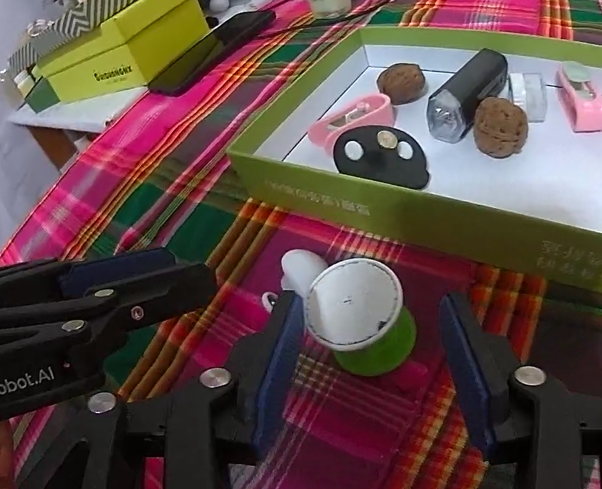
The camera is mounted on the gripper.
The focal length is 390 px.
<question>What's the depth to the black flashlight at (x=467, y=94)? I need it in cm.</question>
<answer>About 17.9 cm.</answer>
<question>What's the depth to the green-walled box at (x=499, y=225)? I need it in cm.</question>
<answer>About 12.3 cm.</answer>
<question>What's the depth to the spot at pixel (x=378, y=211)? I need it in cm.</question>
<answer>About 16.0 cm.</answer>
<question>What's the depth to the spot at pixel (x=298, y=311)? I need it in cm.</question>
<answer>About 11.2 cm.</answer>
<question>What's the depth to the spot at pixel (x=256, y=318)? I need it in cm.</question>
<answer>About 17.4 cm.</answer>
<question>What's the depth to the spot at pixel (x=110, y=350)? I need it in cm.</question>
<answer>About 11.0 cm.</answer>
